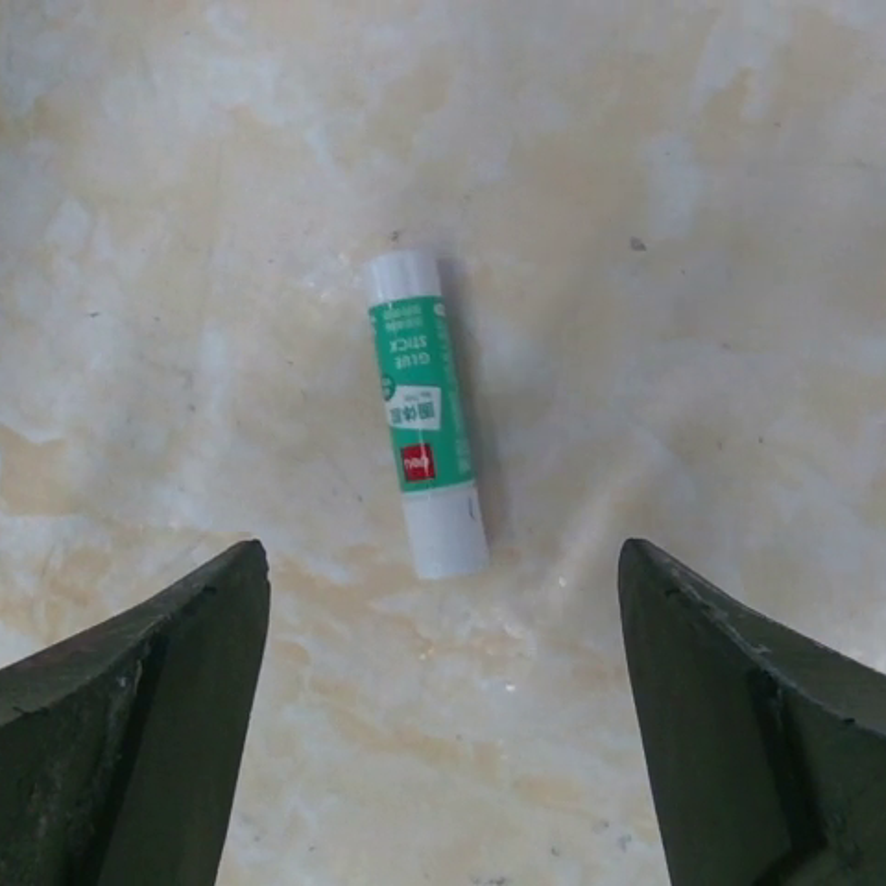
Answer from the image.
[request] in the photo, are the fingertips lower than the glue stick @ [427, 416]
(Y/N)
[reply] Y.
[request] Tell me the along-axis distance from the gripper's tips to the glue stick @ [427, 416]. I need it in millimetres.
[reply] The glue stick @ [427, 416] is 53 millimetres ahead.
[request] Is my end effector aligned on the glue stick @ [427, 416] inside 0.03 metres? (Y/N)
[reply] Y.
